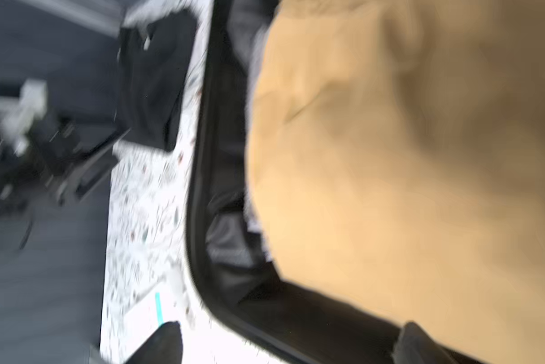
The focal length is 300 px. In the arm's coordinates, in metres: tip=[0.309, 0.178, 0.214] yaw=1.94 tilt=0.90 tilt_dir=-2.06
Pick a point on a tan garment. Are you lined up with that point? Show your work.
Tan garment: at (480, 182)
Going straight down, the gripper lands at: (405, 283)
Gap right in the picture ~ 0.046 m
Gap up in the picture ~ 0.051 m
Picture right, in the arm's axes = (cos(yaw), sin(yaw)) = (cos(1.94), sin(1.94)) = (-0.361, 0.933)
Picture up, in the arm's axes = (-sin(yaw), cos(yaw)) = (-0.933, -0.361)
Move = gap right * picture right + gap up * picture up = 0.046 * (-0.361, 0.933) + 0.051 * (-0.933, -0.361) = (-0.064, 0.025) m
New position = tip + move = (0.309, 0.178) + (-0.064, 0.025) = (0.245, 0.203) m
Length of the move = sqrt((-0.064)**2 + 0.025**2) = 0.069 m
Lined up (within 0.02 m)? 0.069 >= 0.02, so no
